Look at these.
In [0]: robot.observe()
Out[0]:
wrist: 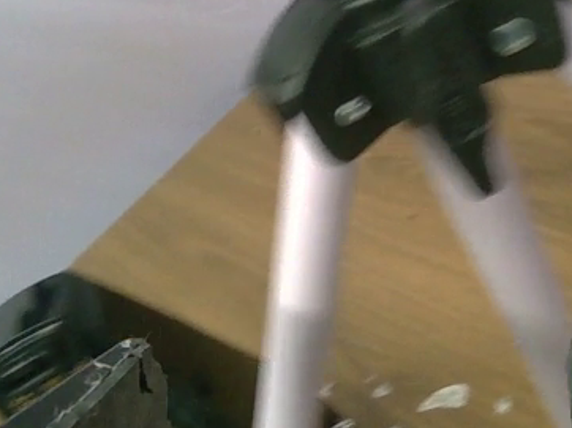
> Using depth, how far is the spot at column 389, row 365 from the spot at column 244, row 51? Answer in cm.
About 48.6 centimeters.
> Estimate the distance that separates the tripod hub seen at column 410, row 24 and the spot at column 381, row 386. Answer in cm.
About 28.9 centimeters.
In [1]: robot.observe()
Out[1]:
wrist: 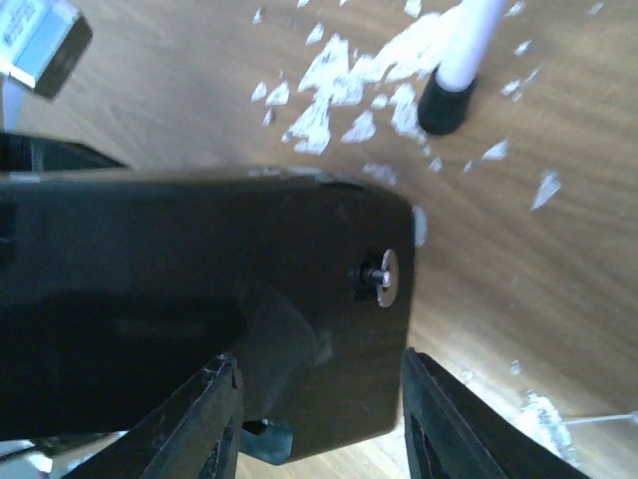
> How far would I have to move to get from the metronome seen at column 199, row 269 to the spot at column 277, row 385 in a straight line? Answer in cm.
About 4.5 centimeters.
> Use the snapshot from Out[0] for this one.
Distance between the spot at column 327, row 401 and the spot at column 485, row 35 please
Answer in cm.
About 30.1 centimeters.
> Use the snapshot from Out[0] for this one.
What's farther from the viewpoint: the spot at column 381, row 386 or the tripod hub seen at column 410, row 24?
The spot at column 381, row 386.
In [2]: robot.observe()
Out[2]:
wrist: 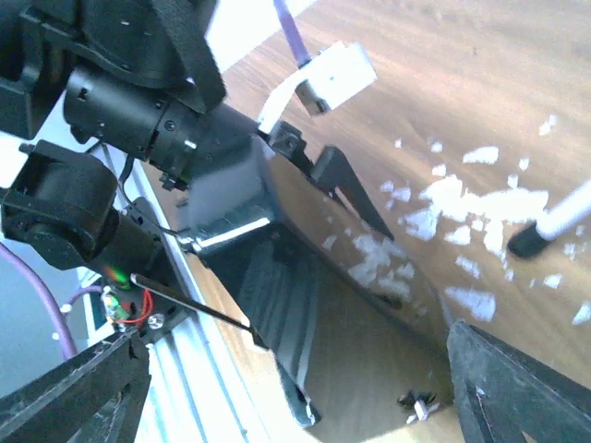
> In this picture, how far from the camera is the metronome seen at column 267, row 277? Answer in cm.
About 10.2 centimeters.
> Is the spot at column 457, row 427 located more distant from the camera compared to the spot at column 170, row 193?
No.
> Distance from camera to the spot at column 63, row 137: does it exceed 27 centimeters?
Yes.
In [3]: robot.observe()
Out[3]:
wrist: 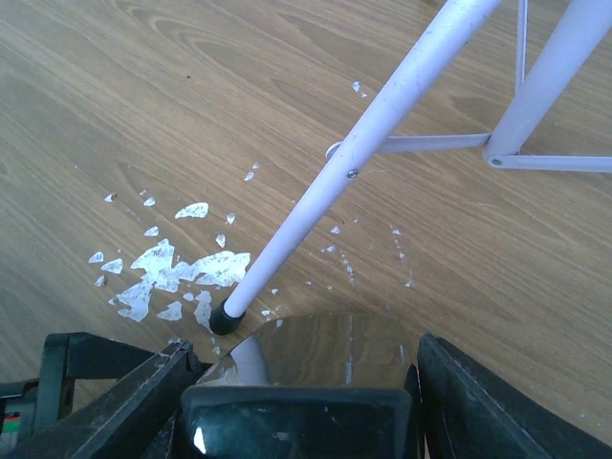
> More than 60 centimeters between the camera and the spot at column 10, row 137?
No.
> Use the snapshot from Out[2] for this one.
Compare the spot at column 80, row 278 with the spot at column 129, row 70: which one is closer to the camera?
The spot at column 129, row 70.
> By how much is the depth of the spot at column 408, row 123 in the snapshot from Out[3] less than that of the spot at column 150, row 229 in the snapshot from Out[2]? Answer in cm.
10.9 centimeters.
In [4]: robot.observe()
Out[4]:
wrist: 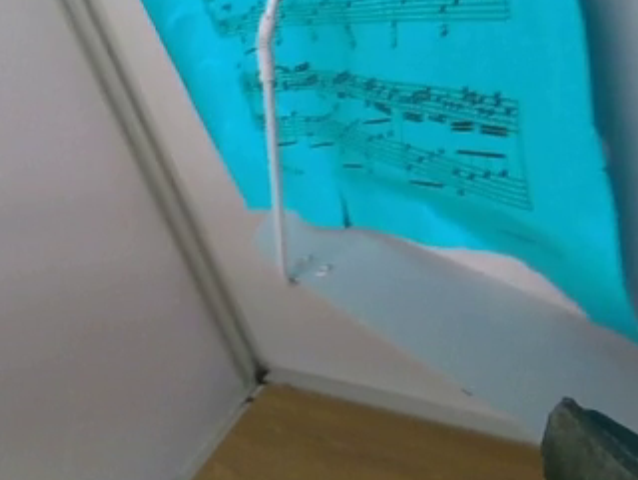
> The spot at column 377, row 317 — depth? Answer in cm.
About 23.4 centimeters.
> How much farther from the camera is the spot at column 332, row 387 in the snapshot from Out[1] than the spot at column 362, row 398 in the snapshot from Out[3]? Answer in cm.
7.0 centimeters.
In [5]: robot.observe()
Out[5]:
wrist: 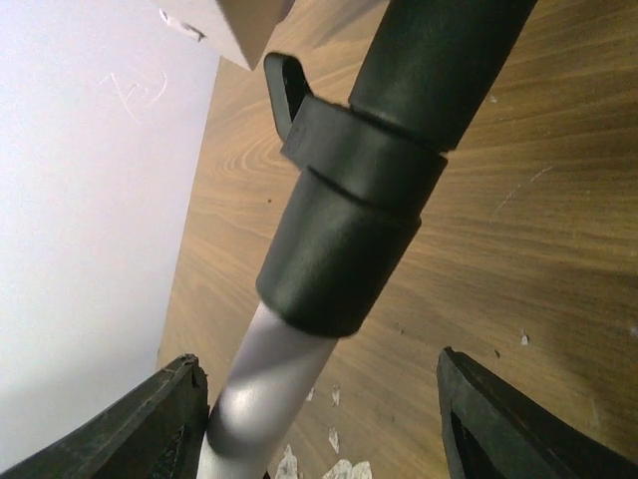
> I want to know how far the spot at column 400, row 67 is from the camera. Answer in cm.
About 6.4 centimeters.
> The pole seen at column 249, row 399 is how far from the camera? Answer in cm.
About 8.4 centimeters.
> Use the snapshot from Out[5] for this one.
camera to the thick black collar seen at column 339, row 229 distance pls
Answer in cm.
About 6.9 centimeters.
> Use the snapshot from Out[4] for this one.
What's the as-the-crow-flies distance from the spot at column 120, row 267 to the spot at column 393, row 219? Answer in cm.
About 61.9 centimeters.
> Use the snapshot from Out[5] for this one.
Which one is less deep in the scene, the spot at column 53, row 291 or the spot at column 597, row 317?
The spot at column 597, row 317.
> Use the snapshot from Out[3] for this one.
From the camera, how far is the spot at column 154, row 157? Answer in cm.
About 32.0 centimeters.
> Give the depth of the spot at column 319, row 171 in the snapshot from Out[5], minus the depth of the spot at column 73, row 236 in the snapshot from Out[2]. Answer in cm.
-21.8 centimeters.
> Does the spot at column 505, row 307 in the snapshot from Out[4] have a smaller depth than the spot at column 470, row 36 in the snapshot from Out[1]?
No.
